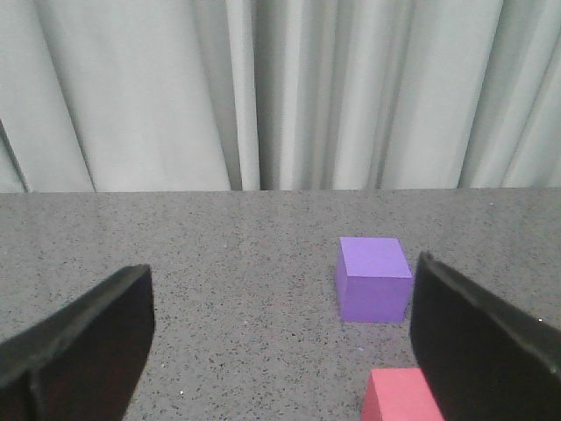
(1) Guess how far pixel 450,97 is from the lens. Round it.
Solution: 59 centimetres
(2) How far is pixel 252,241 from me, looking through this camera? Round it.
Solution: 54 centimetres
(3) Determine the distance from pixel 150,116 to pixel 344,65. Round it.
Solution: 27 centimetres
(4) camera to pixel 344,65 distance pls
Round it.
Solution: 59 centimetres
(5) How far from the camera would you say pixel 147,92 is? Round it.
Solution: 57 centimetres
